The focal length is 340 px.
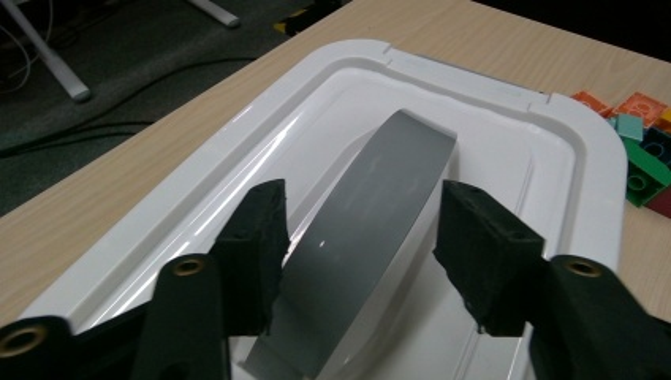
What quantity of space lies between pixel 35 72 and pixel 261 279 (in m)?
2.034

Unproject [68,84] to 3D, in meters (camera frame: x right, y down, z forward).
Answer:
(-1.100, -0.435, 1.404)

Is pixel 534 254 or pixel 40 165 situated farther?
pixel 40 165

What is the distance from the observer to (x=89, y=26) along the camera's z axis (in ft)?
5.762

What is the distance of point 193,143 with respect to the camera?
35.1 cm

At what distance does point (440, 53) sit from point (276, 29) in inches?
57.27

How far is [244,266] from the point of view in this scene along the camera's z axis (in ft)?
0.235

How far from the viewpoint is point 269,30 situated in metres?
1.670

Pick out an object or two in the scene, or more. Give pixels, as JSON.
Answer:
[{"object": "lid", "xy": [546, 149]}, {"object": "grey handle", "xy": [371, 220]}]

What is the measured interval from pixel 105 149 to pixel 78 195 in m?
1.103

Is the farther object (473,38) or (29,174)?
(29,174)

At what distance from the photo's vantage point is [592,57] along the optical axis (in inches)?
16.30

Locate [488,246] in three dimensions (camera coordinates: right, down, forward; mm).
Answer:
(34, 12, 75)

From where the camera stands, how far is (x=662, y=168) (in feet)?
0.895

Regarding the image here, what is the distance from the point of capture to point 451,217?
9.3 cm

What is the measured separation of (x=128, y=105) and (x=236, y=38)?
0.590 m

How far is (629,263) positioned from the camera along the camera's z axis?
0.855 feet

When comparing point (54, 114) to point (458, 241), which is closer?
point (458, 241)
